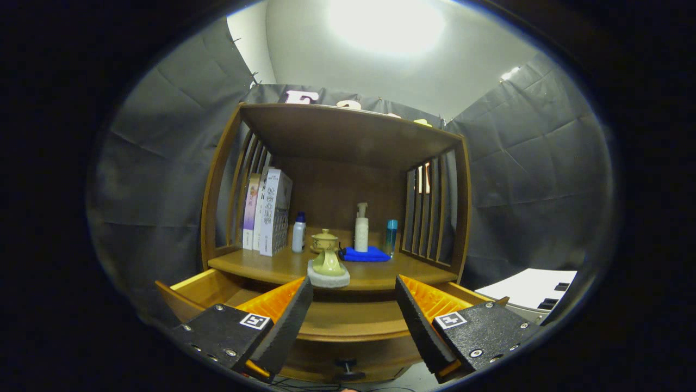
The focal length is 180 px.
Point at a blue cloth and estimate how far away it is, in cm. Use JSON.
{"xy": [373, 256], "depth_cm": 46.7}
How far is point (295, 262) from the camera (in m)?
0.379
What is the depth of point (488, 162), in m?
0.852
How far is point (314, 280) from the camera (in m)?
0.255
